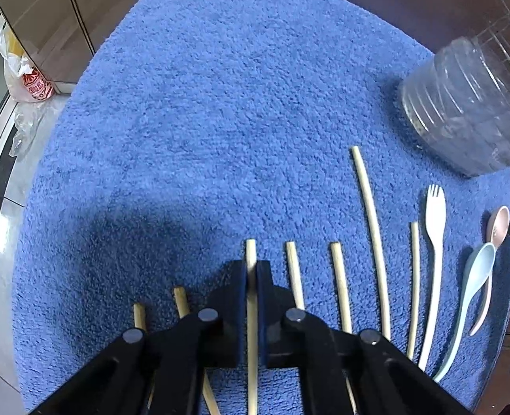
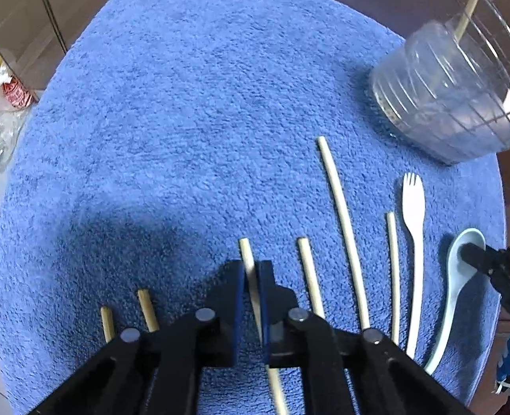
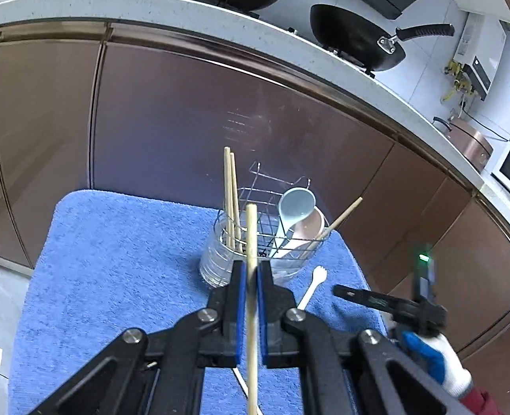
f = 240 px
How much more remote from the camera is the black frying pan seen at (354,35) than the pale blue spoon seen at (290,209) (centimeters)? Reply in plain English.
15.1 centimeters.
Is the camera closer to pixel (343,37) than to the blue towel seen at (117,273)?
No.
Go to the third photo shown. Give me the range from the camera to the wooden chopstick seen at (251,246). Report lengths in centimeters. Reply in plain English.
The depth is 12.8 centimeters.
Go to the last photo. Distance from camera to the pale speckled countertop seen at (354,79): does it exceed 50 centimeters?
No.
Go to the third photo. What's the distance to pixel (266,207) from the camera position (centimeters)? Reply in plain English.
48.7 centimeters from the camera.
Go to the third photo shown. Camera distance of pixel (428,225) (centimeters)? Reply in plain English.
Depth: 67.8 centimeters.
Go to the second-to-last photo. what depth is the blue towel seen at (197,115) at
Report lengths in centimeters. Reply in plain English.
About 13.1 centimeters.
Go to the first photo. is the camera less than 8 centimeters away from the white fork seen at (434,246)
No.
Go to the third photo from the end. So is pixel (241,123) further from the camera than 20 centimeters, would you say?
No.
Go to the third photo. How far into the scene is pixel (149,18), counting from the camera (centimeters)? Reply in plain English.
Somewhere near 22.6 centimeters.
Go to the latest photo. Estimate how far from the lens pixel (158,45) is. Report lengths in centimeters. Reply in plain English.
It's roughly 26.0 centimeters from the lens.
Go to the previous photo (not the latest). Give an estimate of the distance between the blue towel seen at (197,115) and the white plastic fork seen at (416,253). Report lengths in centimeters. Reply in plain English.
roughly 17.7 centimeters
